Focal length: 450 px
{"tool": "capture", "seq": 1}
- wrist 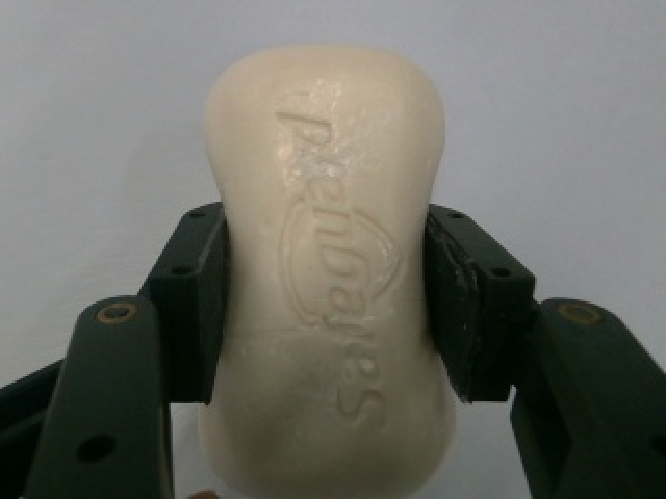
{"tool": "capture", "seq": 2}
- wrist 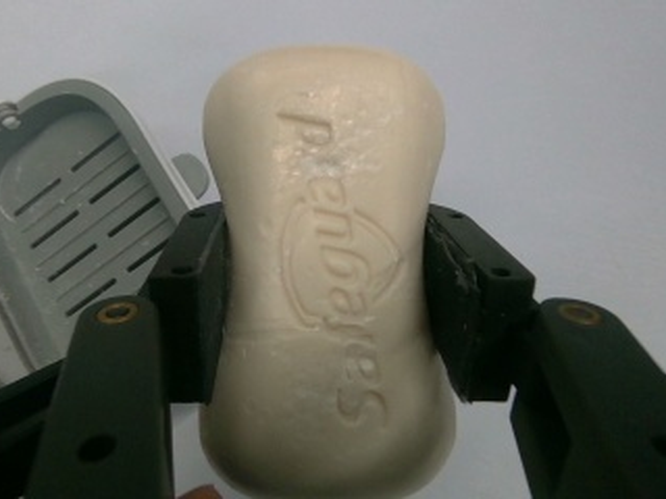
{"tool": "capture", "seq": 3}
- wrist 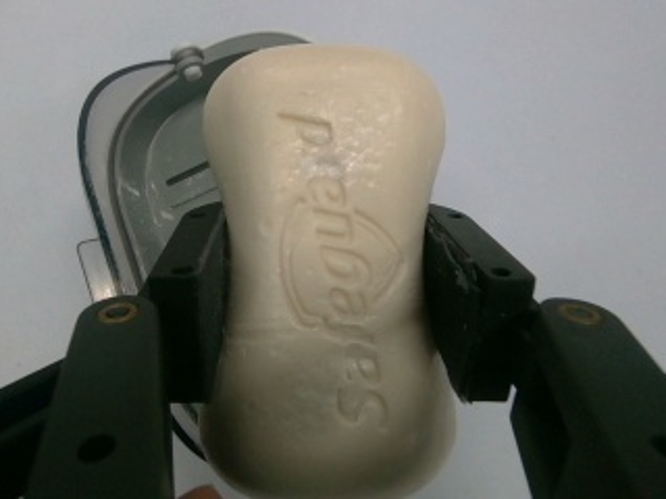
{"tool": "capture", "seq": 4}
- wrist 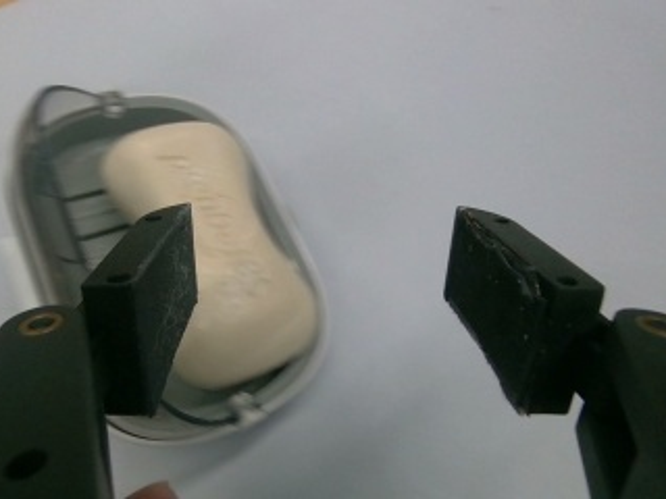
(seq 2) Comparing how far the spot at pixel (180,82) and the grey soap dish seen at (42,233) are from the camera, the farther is the spot at pixel (180,82).
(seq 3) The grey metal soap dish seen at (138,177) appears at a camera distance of fourteen centimetres.
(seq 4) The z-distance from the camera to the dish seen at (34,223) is sixteen centimetres.
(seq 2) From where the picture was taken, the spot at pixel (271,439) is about eight centimetres away.
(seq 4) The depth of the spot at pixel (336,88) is twenty-three centimetres.
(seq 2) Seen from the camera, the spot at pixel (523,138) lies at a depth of twenty-three centimetres.
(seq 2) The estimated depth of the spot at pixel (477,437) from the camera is twenty centimetres.
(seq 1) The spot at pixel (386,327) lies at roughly eight centimetres from the camera.
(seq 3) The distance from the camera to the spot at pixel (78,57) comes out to seventeen centimetres.
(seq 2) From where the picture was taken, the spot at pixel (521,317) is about seven centimetres away.
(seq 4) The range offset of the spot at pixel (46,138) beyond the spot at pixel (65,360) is ten centimetres.
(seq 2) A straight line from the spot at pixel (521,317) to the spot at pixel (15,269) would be eighteen centimetres long.
